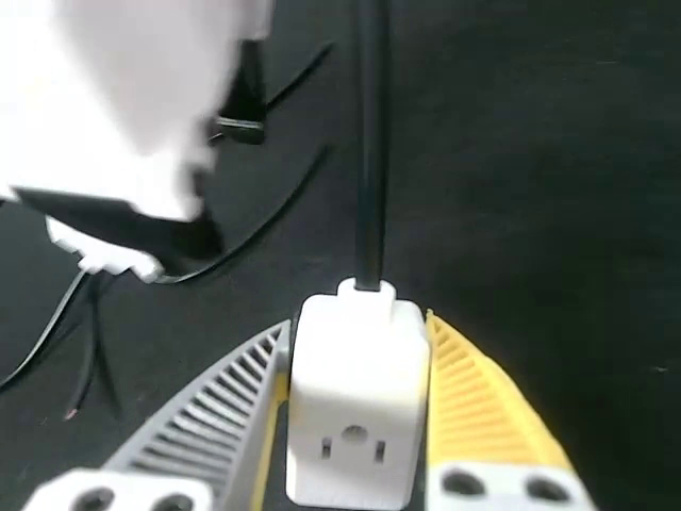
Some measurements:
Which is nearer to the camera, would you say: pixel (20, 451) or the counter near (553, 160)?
The counter near (553, 160), by the look of it.
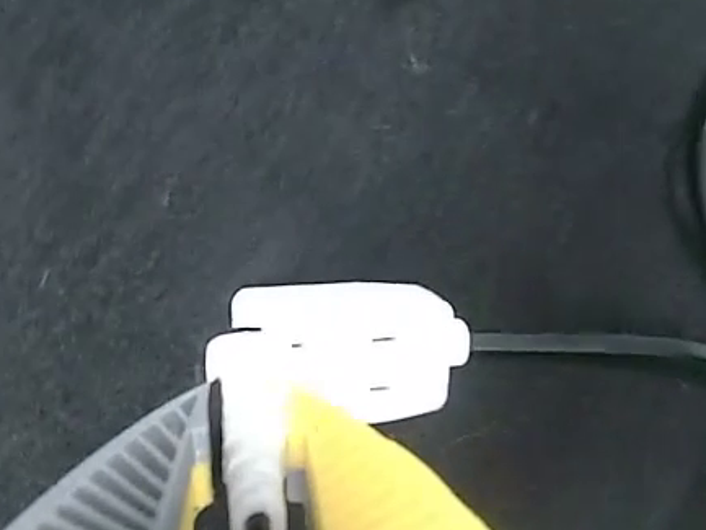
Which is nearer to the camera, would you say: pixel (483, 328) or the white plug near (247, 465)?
The white plug near (247, 465), by the look of it.
